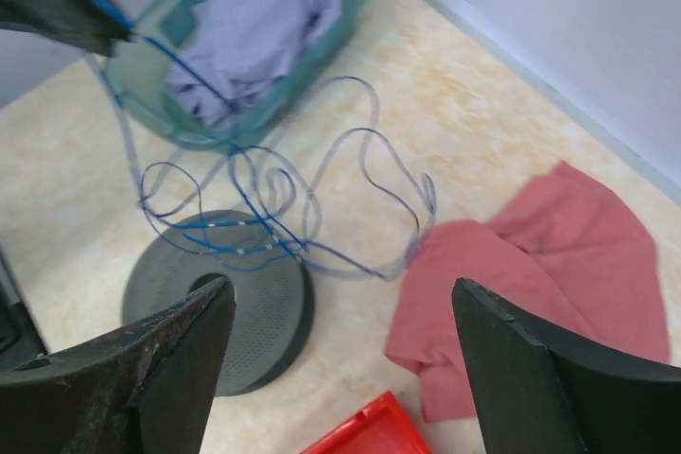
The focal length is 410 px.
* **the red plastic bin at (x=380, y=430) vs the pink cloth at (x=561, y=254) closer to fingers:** the red plastic bin
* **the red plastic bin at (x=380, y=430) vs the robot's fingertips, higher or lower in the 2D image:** lower
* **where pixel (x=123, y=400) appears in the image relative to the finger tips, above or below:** below
